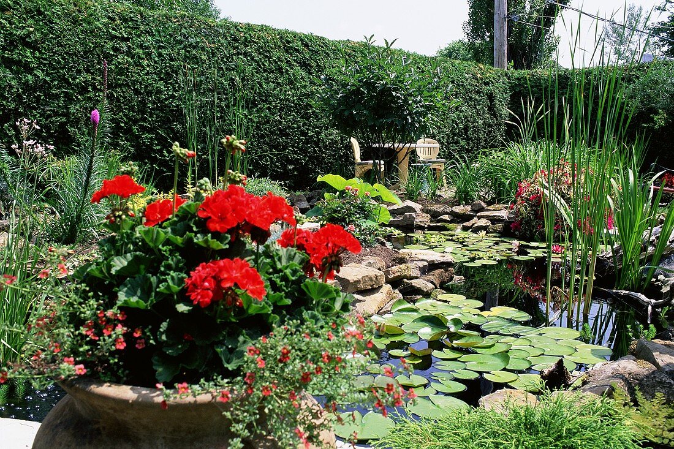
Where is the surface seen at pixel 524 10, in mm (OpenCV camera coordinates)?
(5687, -6494, 15883)

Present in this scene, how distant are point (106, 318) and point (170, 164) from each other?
5.33m

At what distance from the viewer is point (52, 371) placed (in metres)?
1.11

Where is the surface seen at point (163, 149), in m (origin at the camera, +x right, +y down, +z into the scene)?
(-2.01, -0.87, 6.07)

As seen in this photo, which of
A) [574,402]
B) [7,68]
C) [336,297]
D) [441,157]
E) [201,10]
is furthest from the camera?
[201,10]

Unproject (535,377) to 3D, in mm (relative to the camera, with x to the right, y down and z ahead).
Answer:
(855, 660, 2262)

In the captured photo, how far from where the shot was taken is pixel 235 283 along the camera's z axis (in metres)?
1.08

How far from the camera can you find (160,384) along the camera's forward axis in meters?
1.03

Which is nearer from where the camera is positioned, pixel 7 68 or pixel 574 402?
pixel 574 402

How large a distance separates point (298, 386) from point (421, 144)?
758cm

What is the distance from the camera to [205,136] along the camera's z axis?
19.6ft

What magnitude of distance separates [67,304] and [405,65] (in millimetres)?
5625

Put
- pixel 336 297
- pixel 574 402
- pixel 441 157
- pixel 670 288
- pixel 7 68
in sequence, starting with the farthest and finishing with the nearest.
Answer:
1. pixel 441 157
2. pixel 7 68
3. pixel 670 288
4. pixel 574 402
5. pixel 336 297

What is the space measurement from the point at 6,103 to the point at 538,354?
5.12 meters

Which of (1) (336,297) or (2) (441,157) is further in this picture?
(2) (441,157)

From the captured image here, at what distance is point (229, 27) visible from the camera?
6.57 metres

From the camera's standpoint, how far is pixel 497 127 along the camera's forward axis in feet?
33.5

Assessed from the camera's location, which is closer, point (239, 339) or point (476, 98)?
point (239, 339)

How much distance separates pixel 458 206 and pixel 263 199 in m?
5.36

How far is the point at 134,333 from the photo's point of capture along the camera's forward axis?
3.57ft

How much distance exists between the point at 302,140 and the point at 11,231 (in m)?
5.43

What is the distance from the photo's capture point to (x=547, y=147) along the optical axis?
2.58 meters

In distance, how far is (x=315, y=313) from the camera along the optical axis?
4.13 feet
